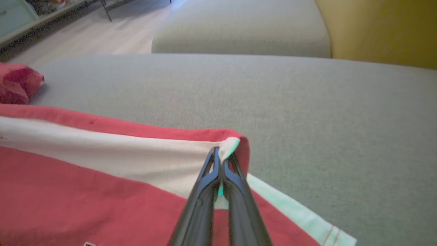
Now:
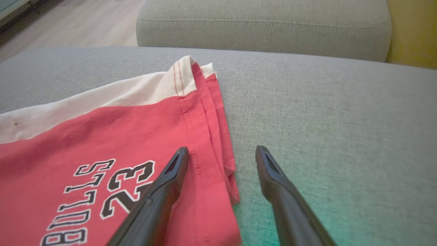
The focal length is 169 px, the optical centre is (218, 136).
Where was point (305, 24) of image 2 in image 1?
[273, 41]
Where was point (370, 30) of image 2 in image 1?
[314, 44]
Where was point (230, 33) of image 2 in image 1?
[224, 48]
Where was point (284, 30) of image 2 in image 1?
[259, 45]
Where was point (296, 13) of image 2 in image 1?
[267, 35]
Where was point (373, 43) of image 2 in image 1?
[317, 52]
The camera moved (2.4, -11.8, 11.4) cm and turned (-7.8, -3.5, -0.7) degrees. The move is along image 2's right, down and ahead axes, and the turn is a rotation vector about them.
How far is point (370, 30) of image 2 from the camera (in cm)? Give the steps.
Match in image 1: (314, 44)
Lens distortion: too large to triangulate
Estimated depth ~ 27.0 cm
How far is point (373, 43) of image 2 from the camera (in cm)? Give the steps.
Match in image 1: (317, 52)
Lens distortion: too large to triangulate
Estimated depth ~ 27.7 cm
